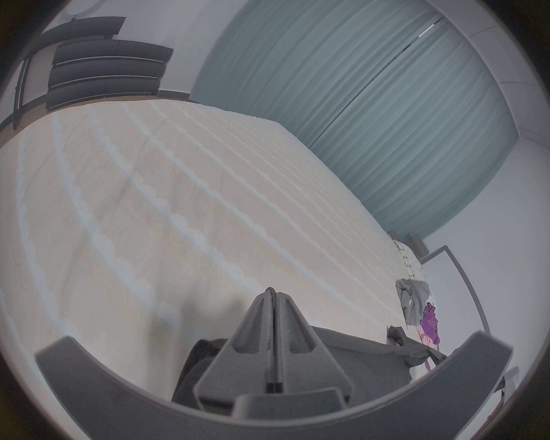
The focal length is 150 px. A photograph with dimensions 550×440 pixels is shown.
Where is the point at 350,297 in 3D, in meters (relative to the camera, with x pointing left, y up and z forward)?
(-0.156, -0.160, 0.265)

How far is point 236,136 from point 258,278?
396 mm

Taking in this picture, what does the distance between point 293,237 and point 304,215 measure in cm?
9.3

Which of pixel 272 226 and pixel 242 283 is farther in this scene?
pixel 272 226

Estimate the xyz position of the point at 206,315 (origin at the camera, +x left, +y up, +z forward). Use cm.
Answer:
(6.4, -9.0, 11.7)

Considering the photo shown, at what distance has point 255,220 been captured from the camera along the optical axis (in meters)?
0.233

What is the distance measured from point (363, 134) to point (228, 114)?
43.68 inches

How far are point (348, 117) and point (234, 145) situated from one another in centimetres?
117.4

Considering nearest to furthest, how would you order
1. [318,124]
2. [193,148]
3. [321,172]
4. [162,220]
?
[162,220] → [193,148] → [321,172] → [318,124]

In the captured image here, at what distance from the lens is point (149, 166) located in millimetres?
164

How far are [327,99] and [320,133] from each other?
306mm

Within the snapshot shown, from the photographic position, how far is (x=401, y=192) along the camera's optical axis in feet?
3.705

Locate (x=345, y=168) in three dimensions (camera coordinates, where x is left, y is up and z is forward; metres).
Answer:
(-0.642, 0.465, 1.226)

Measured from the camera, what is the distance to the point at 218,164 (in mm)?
261

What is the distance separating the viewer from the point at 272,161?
0.426 meters

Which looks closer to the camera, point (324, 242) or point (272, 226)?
point (272, 226)

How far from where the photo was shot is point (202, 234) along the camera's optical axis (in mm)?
165

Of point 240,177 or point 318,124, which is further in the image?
point 318,124

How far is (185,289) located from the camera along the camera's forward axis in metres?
0.119

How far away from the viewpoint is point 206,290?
13.2cm

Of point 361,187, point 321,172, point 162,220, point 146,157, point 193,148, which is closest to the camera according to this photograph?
point 162,220

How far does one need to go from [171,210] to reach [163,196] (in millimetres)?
24

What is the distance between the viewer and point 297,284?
20.7 cm
